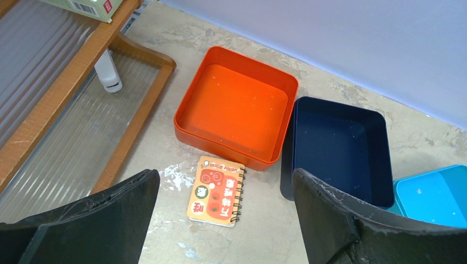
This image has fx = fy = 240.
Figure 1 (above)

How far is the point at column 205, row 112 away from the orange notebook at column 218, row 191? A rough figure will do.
0.15 m
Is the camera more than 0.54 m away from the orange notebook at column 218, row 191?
No
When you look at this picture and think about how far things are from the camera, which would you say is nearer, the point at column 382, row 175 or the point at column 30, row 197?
The point at column 30, row 197
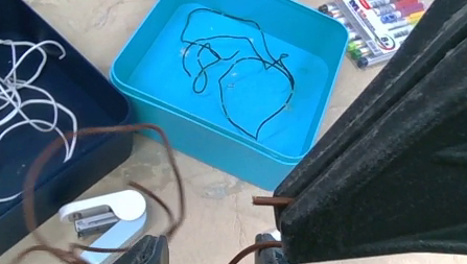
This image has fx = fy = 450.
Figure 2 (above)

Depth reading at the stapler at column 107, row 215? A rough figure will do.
0.35 m
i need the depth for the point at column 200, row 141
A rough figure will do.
0.39 m
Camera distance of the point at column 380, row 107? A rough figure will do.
0.08 m
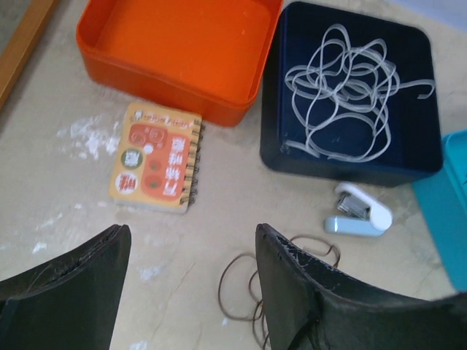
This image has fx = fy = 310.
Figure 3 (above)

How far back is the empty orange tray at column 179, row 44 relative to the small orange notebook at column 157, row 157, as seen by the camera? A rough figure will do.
0.05 m
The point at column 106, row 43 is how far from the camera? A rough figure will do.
0.34 m
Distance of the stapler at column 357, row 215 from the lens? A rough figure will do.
0.35 m
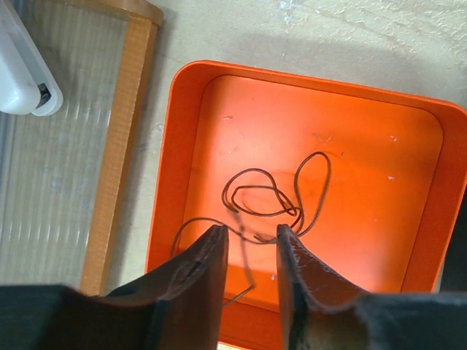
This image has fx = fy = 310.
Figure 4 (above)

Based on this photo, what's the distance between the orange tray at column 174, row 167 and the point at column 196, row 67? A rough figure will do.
0.07 m
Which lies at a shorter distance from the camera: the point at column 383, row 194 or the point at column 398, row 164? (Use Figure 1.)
The point at column 383, row 194
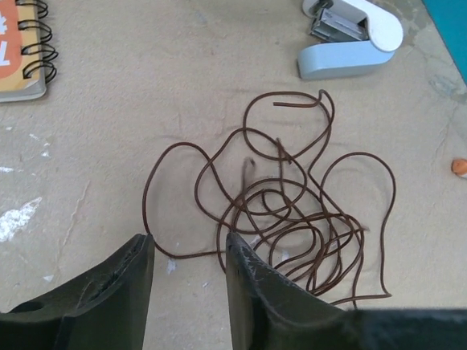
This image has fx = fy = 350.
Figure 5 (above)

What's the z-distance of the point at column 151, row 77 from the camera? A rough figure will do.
0.20 m
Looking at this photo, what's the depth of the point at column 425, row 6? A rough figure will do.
0.28 m
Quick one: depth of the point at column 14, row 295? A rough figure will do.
0.16 m
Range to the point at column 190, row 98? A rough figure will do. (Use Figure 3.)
0.31 m
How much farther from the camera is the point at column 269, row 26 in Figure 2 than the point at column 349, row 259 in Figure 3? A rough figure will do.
0.15 m
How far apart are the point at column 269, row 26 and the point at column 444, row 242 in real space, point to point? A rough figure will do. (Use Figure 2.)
0.44 m
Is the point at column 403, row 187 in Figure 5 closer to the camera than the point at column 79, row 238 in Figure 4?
Yes
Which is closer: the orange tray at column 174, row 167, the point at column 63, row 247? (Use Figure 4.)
The orange tray at column 174, row 167
